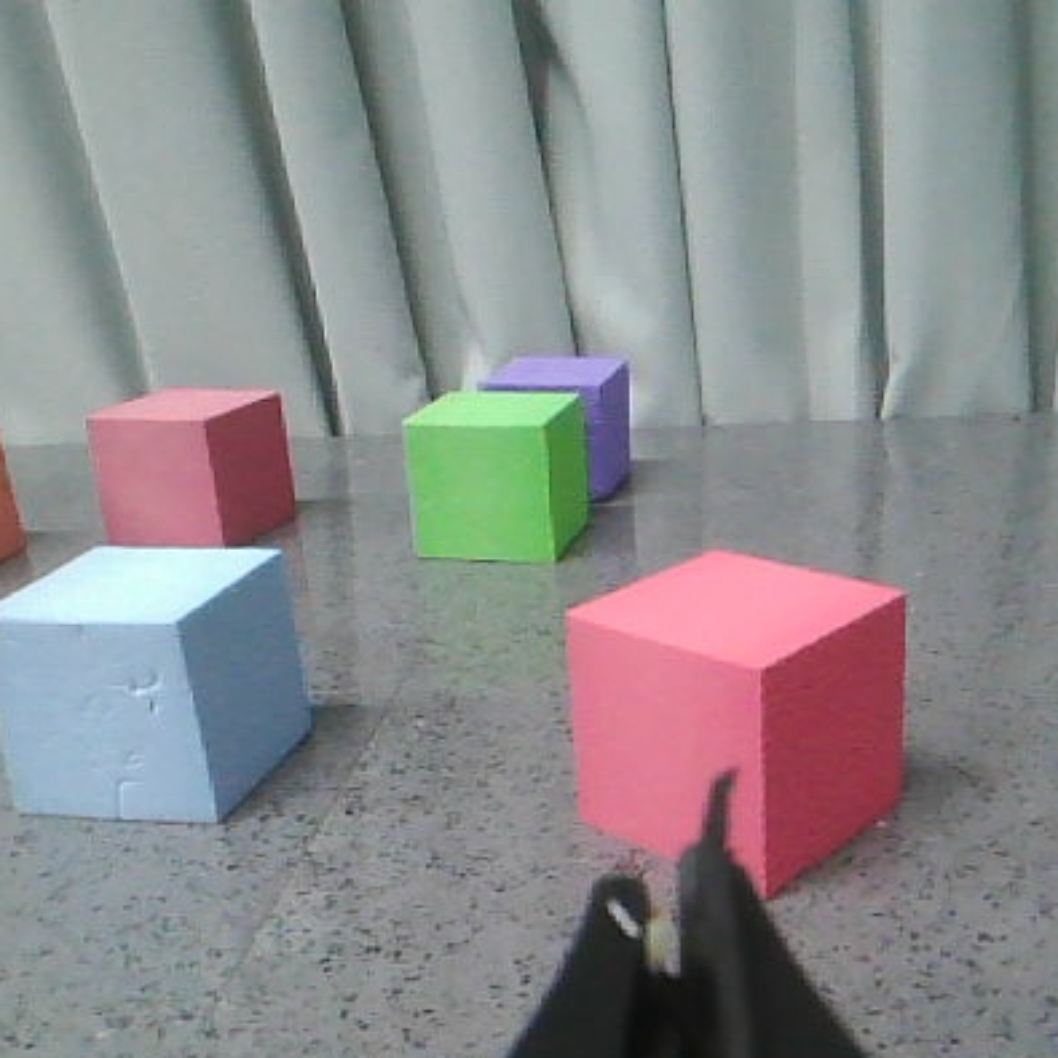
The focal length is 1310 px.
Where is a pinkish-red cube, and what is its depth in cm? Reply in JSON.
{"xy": [737, 711], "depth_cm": 29.1}
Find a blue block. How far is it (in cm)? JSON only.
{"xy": [145, 681], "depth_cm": 34.5}
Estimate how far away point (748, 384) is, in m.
0.750
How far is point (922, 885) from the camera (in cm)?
30.7
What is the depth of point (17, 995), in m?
0.290
